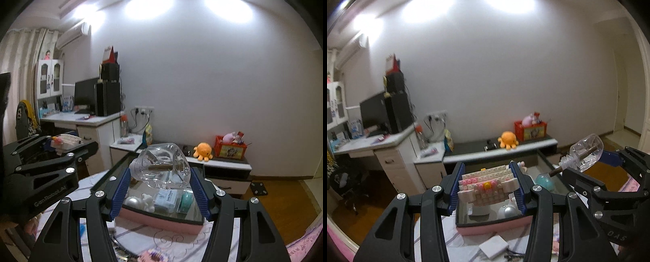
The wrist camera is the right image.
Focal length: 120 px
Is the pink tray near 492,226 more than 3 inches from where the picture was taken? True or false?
True
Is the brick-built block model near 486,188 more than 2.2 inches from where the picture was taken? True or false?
True
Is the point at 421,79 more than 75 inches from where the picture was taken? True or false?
False
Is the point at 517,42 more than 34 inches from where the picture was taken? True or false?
True
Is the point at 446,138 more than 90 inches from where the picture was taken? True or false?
False
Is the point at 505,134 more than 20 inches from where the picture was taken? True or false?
True
